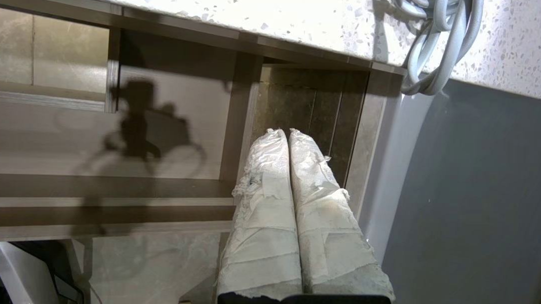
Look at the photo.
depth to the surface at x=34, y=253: 68 cm
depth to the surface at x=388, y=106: 52 cm
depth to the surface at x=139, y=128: 67 cm
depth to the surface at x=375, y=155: 54 cm
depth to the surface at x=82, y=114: 61 cm
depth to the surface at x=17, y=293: 67 cm
